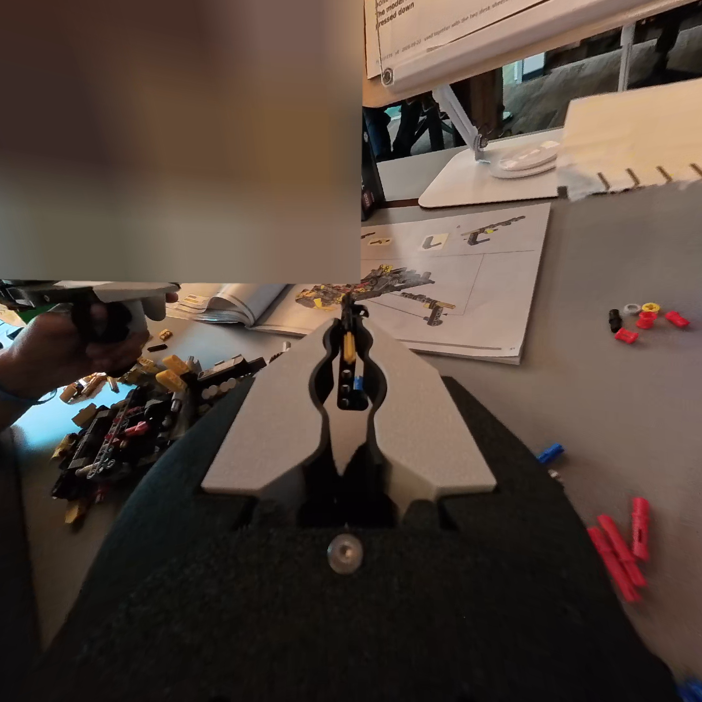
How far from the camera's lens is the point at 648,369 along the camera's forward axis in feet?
0.518

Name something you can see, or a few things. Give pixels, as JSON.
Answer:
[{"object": "blue pin", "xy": [358, 383]}]

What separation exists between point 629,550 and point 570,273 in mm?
178

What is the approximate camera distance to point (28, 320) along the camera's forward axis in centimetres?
50.6

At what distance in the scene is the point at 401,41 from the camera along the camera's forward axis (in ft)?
0.874

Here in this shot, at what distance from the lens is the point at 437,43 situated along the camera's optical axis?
0.250m

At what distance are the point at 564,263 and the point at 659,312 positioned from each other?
7.0cm

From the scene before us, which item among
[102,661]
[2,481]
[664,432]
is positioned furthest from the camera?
[2,481]

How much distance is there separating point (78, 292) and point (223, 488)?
283mm

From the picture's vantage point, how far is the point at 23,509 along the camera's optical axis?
26.7 centimetres

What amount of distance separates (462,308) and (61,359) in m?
0.384

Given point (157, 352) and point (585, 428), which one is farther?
point (157, 352)

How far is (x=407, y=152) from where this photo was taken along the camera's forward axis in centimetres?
223.2

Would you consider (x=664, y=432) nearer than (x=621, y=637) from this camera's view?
No

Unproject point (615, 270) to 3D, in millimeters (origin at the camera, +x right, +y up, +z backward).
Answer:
(186, 57, -207)

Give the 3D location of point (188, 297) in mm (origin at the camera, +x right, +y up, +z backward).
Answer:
(-251, 82, -454)

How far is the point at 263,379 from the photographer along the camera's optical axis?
0.094 m

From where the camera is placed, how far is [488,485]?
0.064 meters
